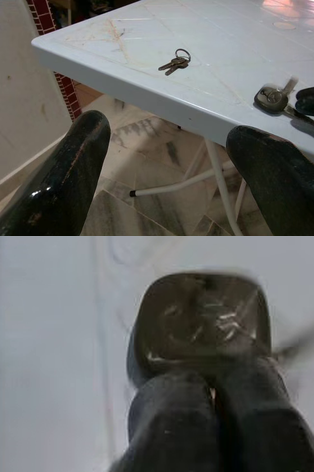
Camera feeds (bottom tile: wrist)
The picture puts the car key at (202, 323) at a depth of 12.5 cm.
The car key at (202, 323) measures 3.5 cm across.
